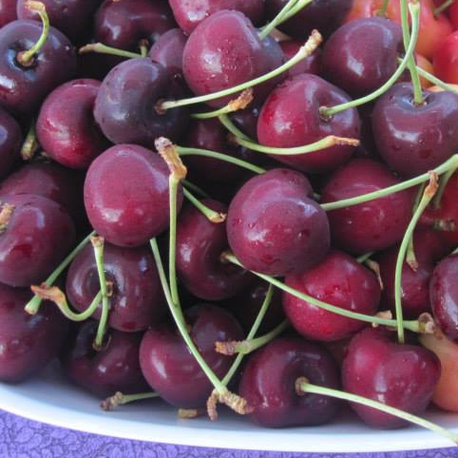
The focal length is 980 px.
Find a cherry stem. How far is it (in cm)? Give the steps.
Location: (323, 304)
Endpoints: (220, 257), (422, 331)
Apparent span = sqrt((422 - 220)**2 + (331 - 257)**2) = 215 px
True span ~ 4.8 cm
Distance = focal length * true span / apparent span = 980 * 4.8 / 215 = 21.9 cm
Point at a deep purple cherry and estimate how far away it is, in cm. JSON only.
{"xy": [9, 333], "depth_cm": 22.5}
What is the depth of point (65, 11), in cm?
25.5
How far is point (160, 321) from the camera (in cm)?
23.2
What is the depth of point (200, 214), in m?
0.229
